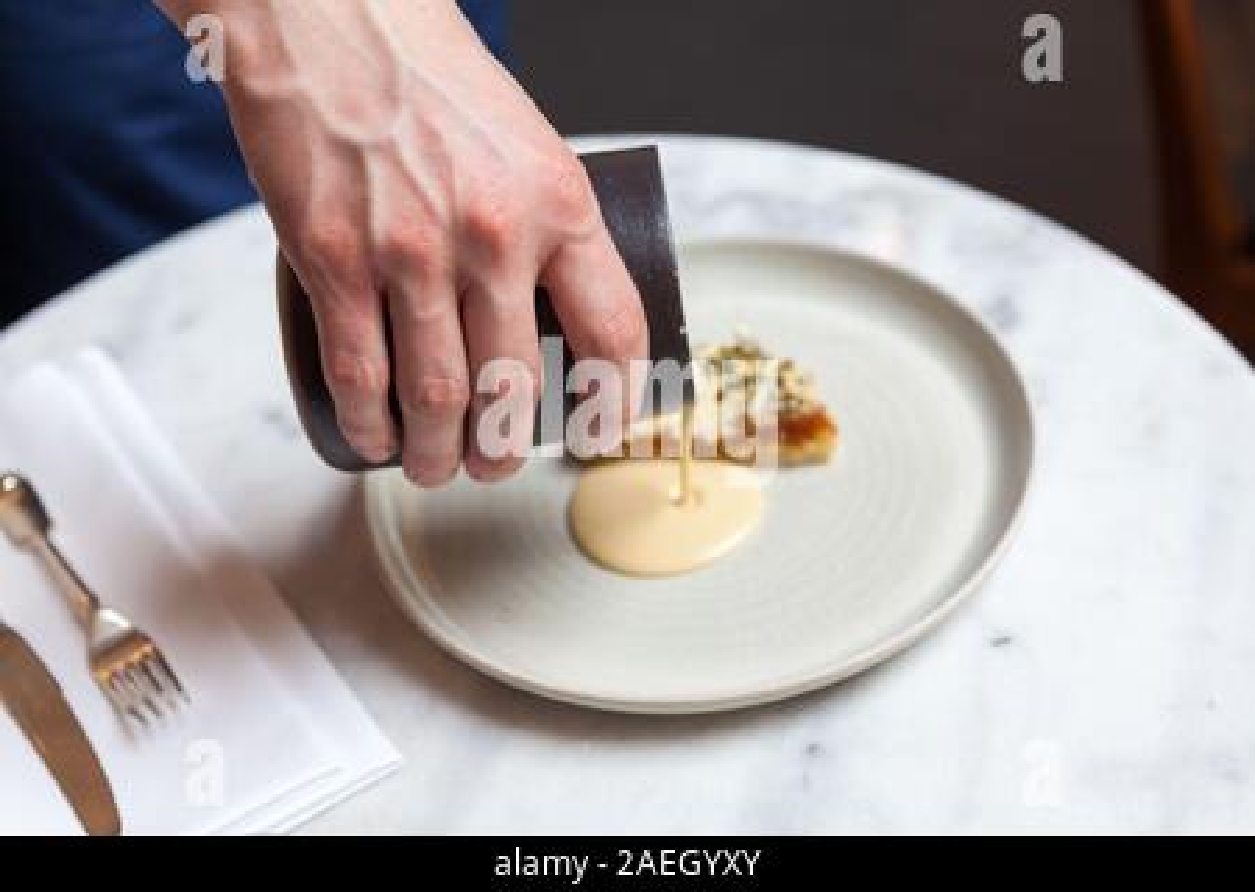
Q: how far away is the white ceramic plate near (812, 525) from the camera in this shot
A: Approximately 96.2 centimetres
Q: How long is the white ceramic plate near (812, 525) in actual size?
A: Approximately 23.5 centimetres
